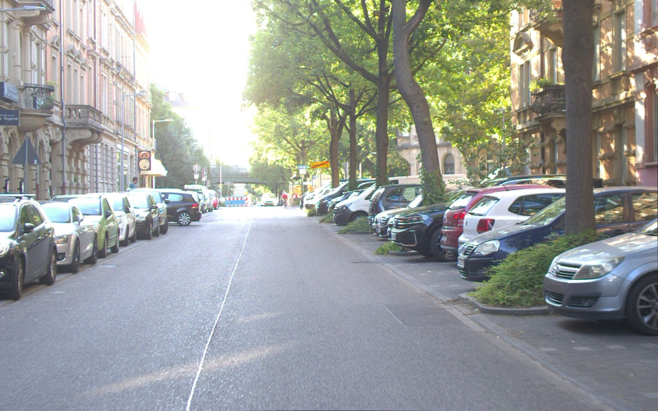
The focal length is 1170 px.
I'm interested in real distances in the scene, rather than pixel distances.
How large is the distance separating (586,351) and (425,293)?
21.0ft

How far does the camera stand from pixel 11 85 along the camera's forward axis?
40.4 meters

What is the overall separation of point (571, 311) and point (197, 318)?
4.49 m

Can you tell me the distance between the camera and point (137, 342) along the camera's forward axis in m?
12.0

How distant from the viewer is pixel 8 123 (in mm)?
38368

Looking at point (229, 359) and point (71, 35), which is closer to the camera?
point (229, 359)

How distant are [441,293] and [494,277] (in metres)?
2.32

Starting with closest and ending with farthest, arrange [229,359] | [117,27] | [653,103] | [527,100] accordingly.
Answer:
1. [229,359]
2. [653,103]
3. [527,100]
4. [117,27]

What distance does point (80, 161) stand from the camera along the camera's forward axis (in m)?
54.2

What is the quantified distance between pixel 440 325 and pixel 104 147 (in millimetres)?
50944

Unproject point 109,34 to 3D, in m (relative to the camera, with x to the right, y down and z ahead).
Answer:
(-11.71, -8.95, 63.28)

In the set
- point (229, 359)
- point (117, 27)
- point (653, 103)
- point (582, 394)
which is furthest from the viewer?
point (117, 27)

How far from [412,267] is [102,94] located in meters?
42.1

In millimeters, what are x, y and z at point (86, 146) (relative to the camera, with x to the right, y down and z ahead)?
(-11145, -2543, 54531)

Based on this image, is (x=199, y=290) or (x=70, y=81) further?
(x=70, y=81)

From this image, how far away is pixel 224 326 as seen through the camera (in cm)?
1313

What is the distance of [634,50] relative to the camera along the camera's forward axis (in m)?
36.0

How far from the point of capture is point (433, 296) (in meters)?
17.0

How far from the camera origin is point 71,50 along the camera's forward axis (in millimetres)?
51969

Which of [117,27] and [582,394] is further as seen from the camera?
[117,27]

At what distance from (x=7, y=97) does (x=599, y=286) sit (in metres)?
31.5

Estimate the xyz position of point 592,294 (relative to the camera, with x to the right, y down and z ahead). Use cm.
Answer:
(267, 93, 1183)

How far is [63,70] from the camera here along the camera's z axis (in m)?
50.4
